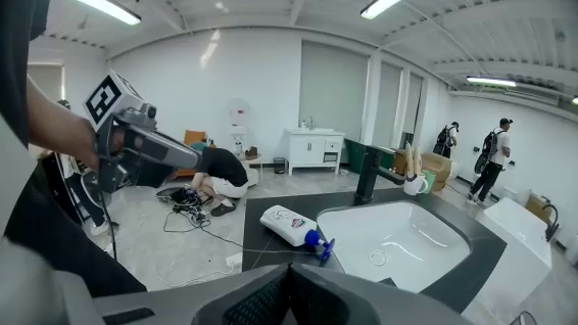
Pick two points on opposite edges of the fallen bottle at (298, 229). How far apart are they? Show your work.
True size ≈ 6.8 cm
Opposite edges: (291, 245), (305, 216)
Size in the image = √((305 − 291)² + (245 − 216)²) = 32 px
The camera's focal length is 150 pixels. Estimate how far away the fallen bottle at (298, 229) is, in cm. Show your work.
Distance from the camera = focal length × true size ÷ size in the image = 150 × 6.8 ÷ 32 = 31.9 cm
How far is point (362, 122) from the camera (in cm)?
318.9
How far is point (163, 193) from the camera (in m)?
1.70
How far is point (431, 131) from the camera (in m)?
3.48
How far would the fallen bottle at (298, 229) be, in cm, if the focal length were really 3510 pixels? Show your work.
Distance from the camera = focal length × true size ÷ size in the image = 3510 × 6.8 ÷ 32 = 745.9 cm
